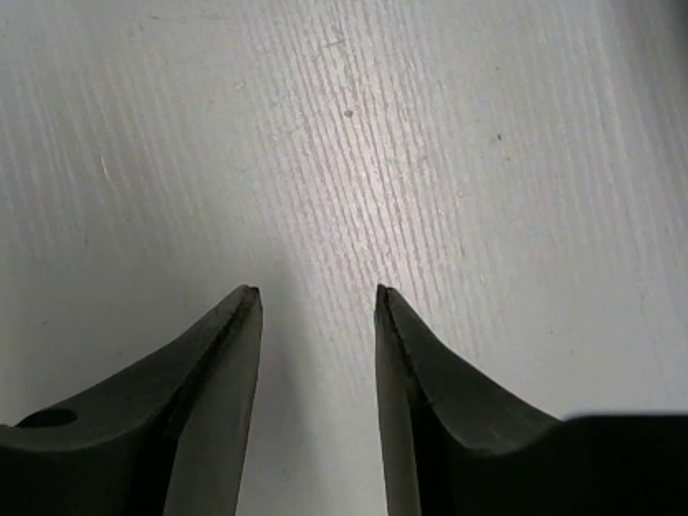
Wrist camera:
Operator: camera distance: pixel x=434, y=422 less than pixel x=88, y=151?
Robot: Yep
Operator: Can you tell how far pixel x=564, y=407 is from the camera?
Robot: Around 0.237 meters
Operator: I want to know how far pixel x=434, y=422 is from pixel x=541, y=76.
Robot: Around 0.184 meters
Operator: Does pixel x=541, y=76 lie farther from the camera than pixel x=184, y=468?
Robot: Yep
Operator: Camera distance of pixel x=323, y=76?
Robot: Around 0.217 meters
